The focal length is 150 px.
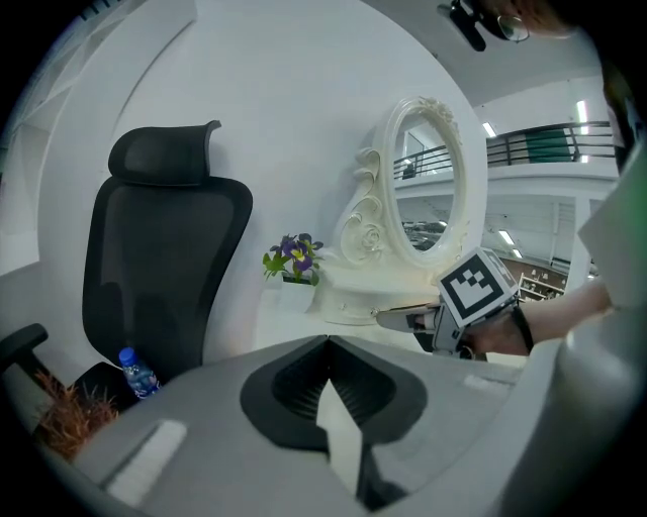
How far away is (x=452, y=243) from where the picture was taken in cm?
53.9

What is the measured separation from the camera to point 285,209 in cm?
40.1

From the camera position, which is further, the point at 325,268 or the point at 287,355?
the point at 325,268

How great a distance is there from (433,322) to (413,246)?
1.266 feet

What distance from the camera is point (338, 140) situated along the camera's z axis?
403mm

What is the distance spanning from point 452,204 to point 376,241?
1.733ft

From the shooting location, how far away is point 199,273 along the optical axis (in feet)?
0.781

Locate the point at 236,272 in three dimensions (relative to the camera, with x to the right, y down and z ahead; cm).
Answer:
(-24.4, 3.4, 38.2)

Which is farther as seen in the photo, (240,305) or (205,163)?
(240,305)

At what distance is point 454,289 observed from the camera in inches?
5.37

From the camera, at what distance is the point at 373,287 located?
0.280m

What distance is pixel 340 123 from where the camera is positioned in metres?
0.390

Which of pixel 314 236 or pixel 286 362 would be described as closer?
pixel 286 362

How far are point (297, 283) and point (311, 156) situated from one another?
36.4 centimetres

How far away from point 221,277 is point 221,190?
0.179m

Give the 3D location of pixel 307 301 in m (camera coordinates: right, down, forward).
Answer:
(-0.034, 0.082, 0.290)

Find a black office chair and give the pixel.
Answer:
[162,263]

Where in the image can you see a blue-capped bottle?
[136, 371]

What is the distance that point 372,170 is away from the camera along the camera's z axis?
1.164 feet

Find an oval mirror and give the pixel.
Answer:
(426, 193)
